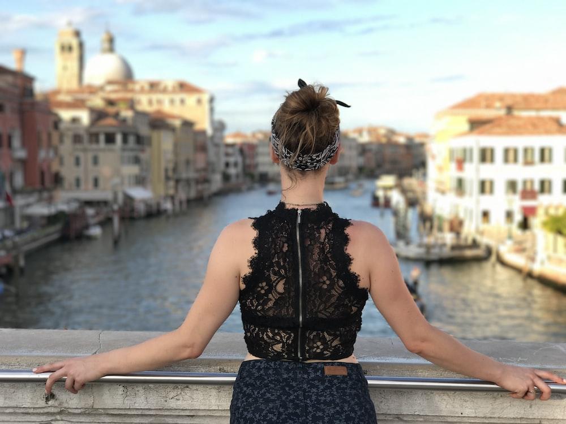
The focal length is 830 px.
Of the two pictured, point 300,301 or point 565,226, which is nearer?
point 300,301

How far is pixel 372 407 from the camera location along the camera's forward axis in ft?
5.05

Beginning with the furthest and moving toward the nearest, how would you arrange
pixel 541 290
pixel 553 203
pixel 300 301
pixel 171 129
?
pixel 171 129, pixel 553 203, pixel 541 290, pixel 300 301

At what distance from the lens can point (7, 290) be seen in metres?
22.3

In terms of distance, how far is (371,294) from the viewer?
5.27ft

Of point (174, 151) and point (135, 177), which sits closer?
point (135, 177)

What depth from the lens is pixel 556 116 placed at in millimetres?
38781

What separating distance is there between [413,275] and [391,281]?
59.9ft

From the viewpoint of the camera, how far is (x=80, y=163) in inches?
1890

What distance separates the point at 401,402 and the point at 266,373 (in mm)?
474

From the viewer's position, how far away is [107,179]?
48.4m

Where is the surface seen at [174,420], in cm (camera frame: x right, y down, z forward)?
(-26, 49, 194)

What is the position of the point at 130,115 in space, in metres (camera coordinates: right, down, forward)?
(-9.57, -6.06, 52.06)

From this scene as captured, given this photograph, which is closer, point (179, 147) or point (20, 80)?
point (20, 80)

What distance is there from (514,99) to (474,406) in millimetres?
43059

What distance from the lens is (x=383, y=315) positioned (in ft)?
5.55

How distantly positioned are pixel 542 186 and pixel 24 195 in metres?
20.9

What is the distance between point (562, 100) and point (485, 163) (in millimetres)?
9897

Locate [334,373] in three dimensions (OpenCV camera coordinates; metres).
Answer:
(0.10, 0.30, 1.55)

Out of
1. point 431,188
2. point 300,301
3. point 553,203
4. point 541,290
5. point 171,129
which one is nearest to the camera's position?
point 300,301

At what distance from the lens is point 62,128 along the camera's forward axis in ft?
154

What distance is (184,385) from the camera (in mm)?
1903

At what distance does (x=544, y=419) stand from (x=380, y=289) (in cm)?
62
